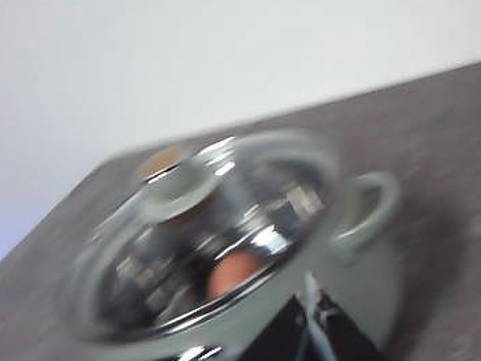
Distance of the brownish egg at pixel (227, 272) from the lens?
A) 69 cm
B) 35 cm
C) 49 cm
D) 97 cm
C)
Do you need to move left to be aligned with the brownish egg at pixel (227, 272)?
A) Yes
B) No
A)
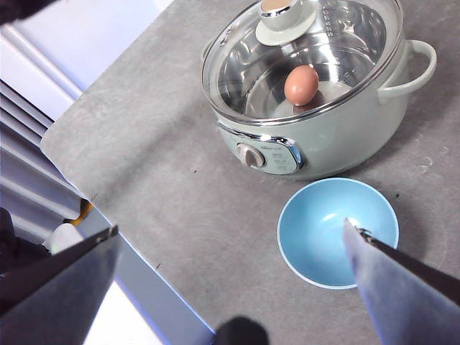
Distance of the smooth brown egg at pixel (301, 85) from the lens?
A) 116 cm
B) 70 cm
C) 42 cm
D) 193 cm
C)
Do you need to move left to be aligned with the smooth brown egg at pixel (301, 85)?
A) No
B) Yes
A)
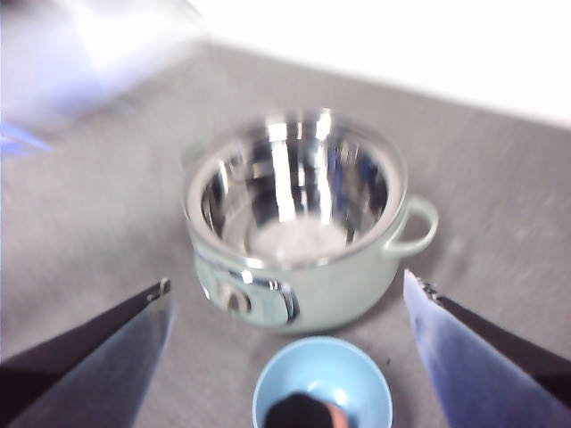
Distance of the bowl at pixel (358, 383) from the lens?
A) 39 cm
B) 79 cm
A)
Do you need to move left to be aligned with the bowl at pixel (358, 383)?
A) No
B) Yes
A)
